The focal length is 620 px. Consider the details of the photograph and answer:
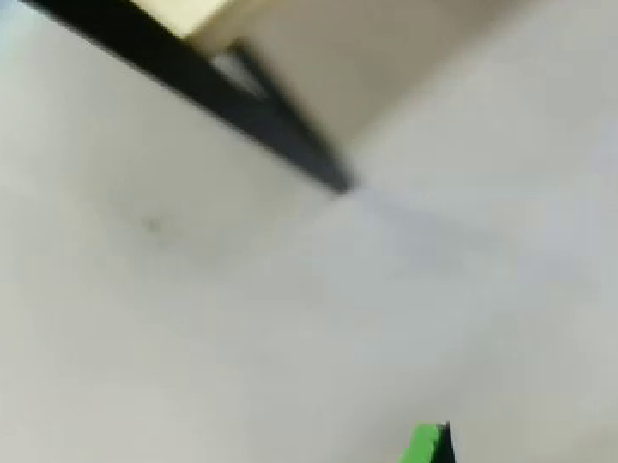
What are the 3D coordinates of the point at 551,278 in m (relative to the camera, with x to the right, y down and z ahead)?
(0.115, 0.021, 0.276)

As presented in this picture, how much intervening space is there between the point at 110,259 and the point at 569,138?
0.23 m

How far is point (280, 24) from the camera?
291 millimetres

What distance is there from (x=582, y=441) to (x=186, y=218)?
0.702 feet

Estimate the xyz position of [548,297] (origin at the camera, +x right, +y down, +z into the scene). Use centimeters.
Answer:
(11.3, 3.0, 27.5)

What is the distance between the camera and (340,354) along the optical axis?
0.27 meters

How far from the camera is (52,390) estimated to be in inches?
10.07

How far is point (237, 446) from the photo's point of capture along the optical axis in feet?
0.84

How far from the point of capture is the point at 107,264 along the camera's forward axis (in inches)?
10.52

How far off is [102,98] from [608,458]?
0.987 feet

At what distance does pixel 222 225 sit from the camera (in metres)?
0.27

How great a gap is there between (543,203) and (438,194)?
53mm

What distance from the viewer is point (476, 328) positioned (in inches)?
10.67

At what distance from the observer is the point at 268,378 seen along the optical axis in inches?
10.34

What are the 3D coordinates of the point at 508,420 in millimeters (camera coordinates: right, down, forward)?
(92, 87, 265)

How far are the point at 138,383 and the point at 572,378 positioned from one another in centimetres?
20.1

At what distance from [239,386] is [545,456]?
14.6 cm

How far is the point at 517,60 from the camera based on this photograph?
0.963 ft
